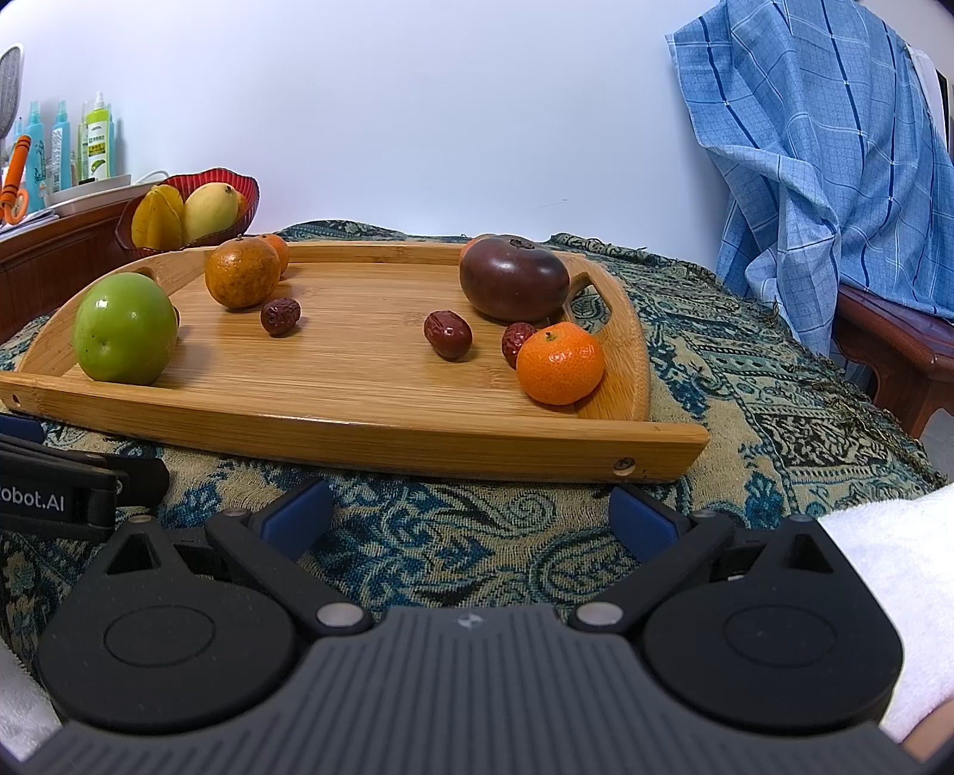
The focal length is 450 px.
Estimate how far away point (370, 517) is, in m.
0.144
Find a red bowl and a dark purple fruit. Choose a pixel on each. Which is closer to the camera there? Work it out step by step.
Red bowl: pixel (124, 232), depth ≈ 43.7 cm
Dark purple fruit: pixel (448, 334), depth ≈ 20.9 cm
Compare the depths: 20.9 < 43.7
Answer: dark purple fruit
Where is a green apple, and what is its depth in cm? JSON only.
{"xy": [124, 324], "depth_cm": 15.0}
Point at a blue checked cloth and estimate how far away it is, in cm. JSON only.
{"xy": [806, 103], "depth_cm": 40.2}
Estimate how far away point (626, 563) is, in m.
0.131
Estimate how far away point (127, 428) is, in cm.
15.5
